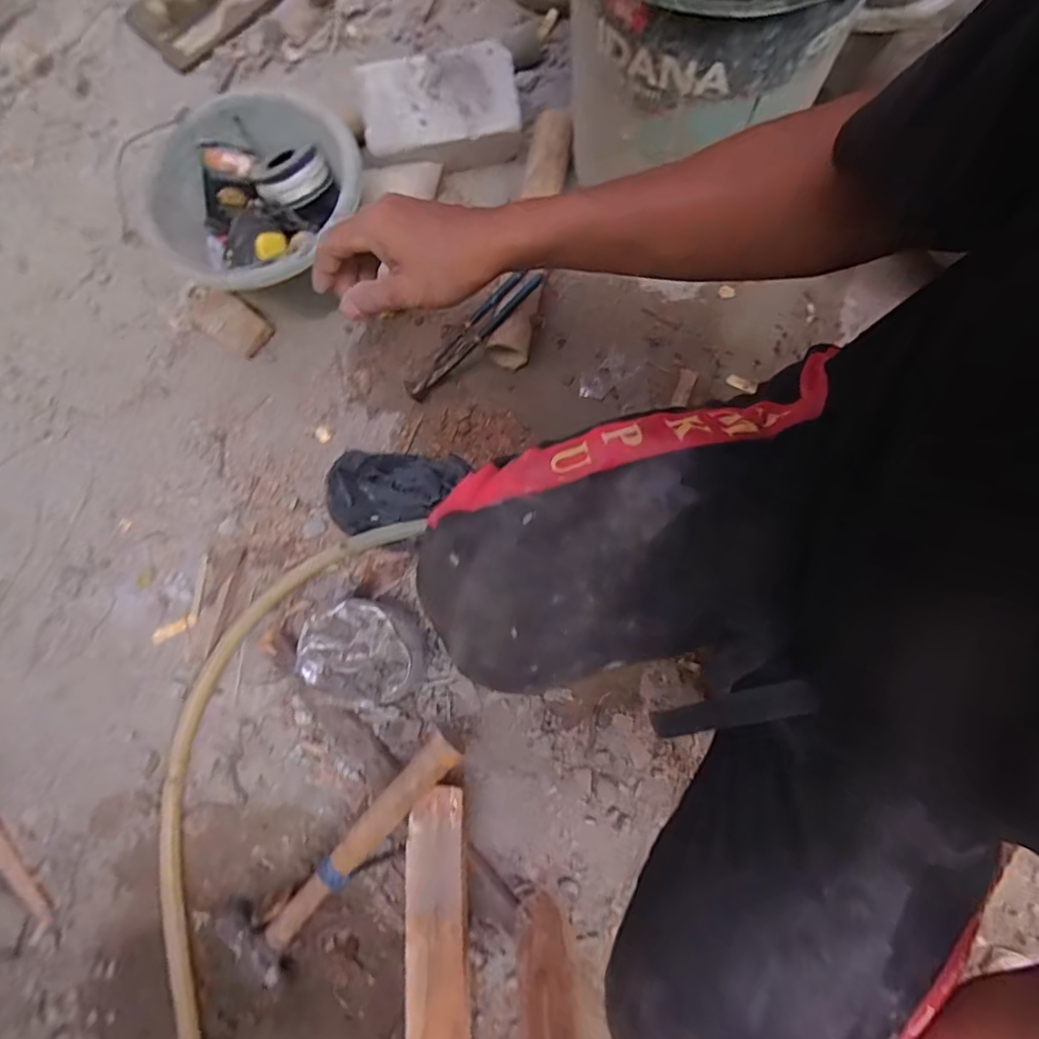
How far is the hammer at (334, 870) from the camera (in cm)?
58.6
